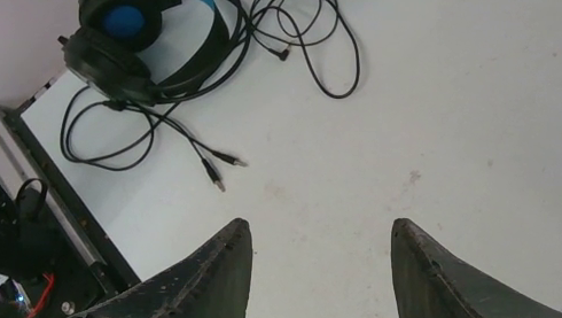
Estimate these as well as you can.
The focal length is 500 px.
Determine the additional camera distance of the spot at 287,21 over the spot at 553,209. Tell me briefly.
0.212m, approximately.
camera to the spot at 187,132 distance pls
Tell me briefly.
Depth: 0.598m.
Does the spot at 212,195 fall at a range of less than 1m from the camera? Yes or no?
yes
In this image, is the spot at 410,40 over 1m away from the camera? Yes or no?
no
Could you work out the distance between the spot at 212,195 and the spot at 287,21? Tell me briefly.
0.239m
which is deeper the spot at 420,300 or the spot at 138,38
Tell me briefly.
The spot at 138,38 is more distant.
